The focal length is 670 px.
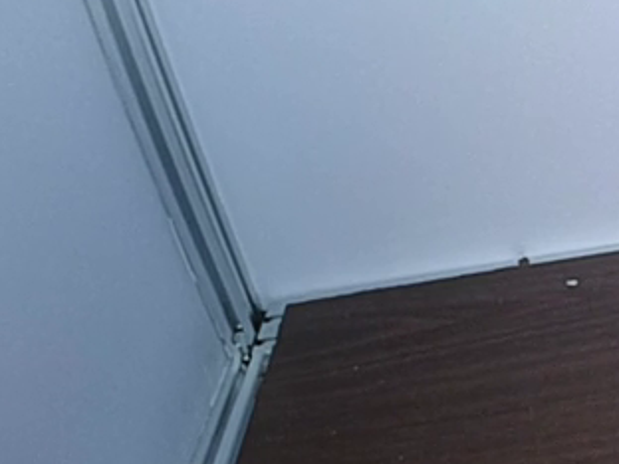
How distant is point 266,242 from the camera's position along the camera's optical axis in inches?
19.86

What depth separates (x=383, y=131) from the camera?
455 mm

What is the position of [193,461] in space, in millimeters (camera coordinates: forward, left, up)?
(373, 70, -134)

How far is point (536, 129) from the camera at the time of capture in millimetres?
435

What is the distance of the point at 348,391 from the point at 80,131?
0.222 metres

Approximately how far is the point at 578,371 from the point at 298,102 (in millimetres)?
255

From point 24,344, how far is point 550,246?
358mm

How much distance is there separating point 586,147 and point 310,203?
20.0 centimetres

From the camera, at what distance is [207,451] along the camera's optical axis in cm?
37.7

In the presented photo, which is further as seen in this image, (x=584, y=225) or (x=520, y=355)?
(x=584, y=225)

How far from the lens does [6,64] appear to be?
326mm

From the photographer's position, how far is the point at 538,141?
438mm

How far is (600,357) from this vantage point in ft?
1.108

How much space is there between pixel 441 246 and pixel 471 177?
0.189 ft

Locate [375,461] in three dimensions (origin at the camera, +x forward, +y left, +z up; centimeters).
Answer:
(31.8, -3.3, -11.4)

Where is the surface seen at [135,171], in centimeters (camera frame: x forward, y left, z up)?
(44.2, 11.7, 4.2)

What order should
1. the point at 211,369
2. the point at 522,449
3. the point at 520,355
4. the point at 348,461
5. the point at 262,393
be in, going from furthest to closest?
the point at 211,369 > the point at 262,393 > the point at 520,355 > the point at 348,461 > the point at 522,449

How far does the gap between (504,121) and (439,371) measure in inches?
7.07

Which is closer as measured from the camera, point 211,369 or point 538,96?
point 538,96

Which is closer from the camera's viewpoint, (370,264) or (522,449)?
(522,449)

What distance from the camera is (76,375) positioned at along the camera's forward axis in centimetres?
32.5

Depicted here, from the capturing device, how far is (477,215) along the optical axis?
468 millimetres

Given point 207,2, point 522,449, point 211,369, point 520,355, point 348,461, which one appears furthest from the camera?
point 211,369
